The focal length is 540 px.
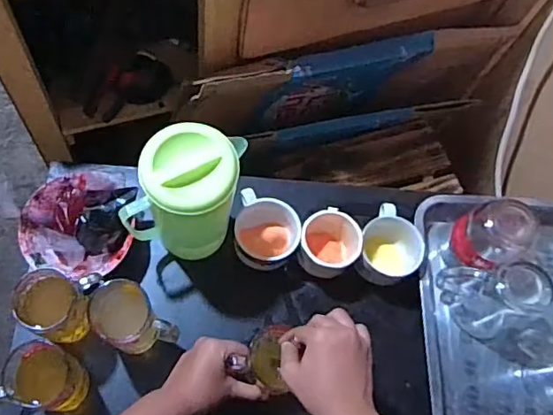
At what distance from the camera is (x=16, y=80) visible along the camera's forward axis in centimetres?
70.8

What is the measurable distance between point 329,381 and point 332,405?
0.021 metres

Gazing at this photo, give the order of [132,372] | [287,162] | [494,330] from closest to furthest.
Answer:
[132,372]
[494,330]
[287,162]

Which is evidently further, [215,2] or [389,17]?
[389,17]

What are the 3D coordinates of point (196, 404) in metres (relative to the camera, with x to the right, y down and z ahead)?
(-0.088, 0.217, 0.577)

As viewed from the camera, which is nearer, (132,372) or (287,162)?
(132,372)

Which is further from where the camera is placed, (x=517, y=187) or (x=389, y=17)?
(x=517, y=187)

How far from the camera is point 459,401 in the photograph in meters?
0.730

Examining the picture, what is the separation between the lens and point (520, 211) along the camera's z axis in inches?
28.04

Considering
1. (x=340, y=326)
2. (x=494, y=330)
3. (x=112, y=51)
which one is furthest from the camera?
(x=112, y=51)

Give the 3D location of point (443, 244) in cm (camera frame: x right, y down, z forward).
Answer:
(23.2, 5.4, 81.2)

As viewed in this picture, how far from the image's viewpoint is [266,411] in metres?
0.683

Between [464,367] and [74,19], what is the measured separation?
0.738 metres

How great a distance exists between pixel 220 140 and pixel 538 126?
0.606 metres

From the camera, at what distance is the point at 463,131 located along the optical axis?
110.1cm

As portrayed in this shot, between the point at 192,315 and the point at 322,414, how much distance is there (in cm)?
28.8

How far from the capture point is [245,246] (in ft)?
2.451

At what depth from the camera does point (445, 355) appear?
747 millimetres

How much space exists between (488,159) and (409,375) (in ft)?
1.599

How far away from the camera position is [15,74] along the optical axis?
2.288ft

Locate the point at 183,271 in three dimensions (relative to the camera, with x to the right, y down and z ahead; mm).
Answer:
(-133, 90, 747)

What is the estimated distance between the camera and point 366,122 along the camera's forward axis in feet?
3.209

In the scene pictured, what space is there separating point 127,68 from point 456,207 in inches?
21.89
